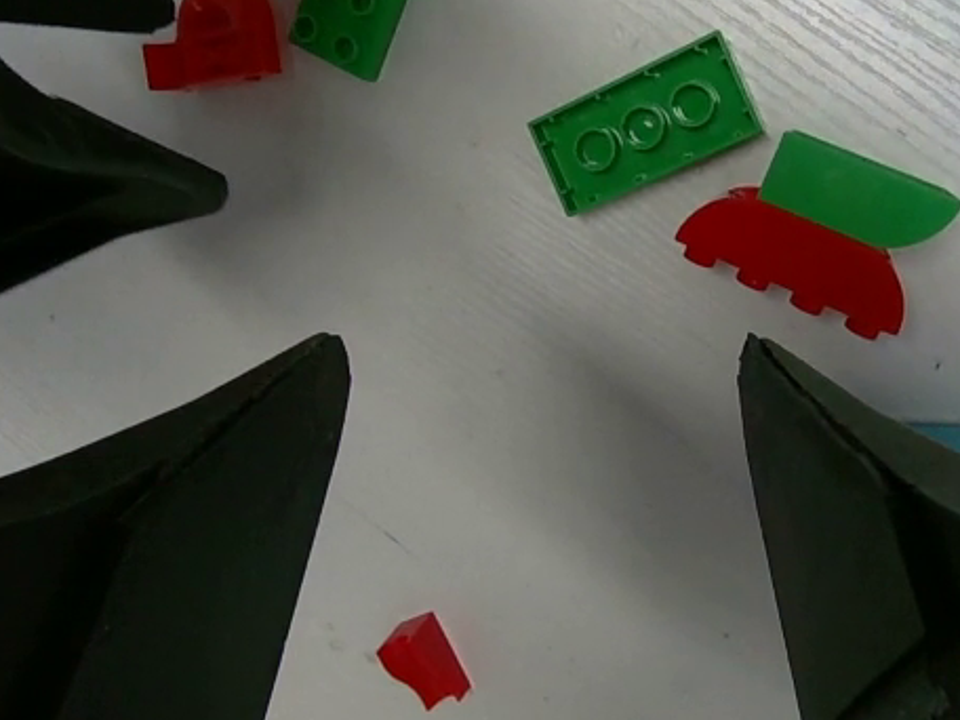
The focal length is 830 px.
Prompt: With x set to the red lego seen at 224,45's center column, would img[:, :x] contain the green lego seen at 676,112's center?
Response: No.

Prompt: If a gripper meant to grasp the rightmost of the red lego seen at 224,45 or the green lego seen at 676,112 in the image slipped onto the other one, which did it end up grasping?
Response: The red lego.

